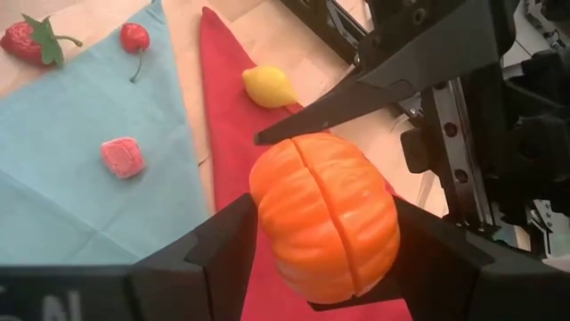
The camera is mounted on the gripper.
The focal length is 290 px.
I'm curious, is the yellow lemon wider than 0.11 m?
no
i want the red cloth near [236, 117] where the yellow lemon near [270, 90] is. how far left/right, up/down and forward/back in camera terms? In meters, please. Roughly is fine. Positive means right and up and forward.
0.03, 0.03, 0.00
